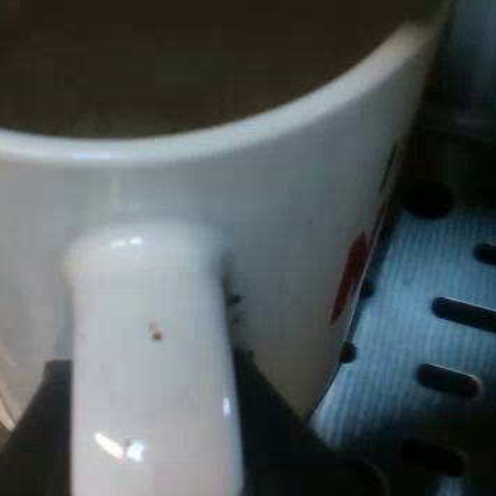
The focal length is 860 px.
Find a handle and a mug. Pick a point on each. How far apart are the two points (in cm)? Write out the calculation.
Handle: pixel (155, 451), depth ≈ 7.9 cm
Mug: pixel (127, 88), depth ≈ 16.5 cm
Offset in the image plane ≈ 4.7 cm
Depth offset = 16.5 − 7.9 = 8.6 cm
Total distance = √(offset in the image plane² + depth offset²) = √(4.7² + 8.6²) = 9.8 cm
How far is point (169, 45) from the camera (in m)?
0.162
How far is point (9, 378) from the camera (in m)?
0.136
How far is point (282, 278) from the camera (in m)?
0.113
